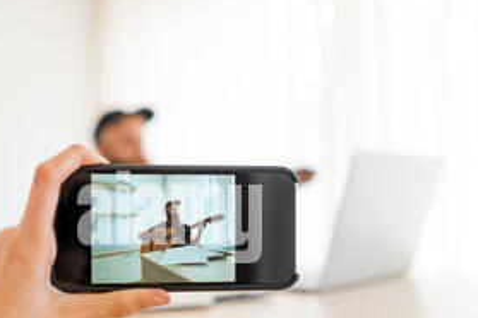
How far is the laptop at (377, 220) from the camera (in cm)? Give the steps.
Edge pixels: (295, 289), (442, 159)
Physical size ≈ 40.3 cm
Apparent size = √((442 - 295)² + (289 - 159)²) = 196 px
Focal length ≈ 570 px
Distance = focal length · physical size / apparent size = 570 · 40.3 / 196 = 117.2 cm
